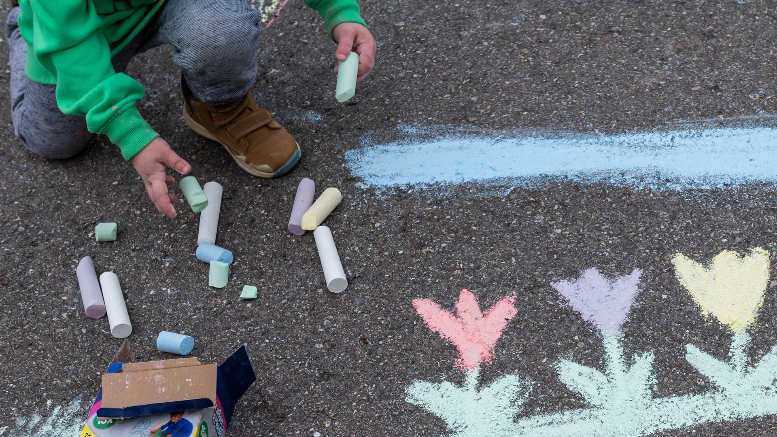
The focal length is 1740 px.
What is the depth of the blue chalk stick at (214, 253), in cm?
199.7
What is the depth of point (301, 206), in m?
2.038
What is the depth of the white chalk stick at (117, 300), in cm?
196.1
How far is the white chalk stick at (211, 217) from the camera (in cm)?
203.5
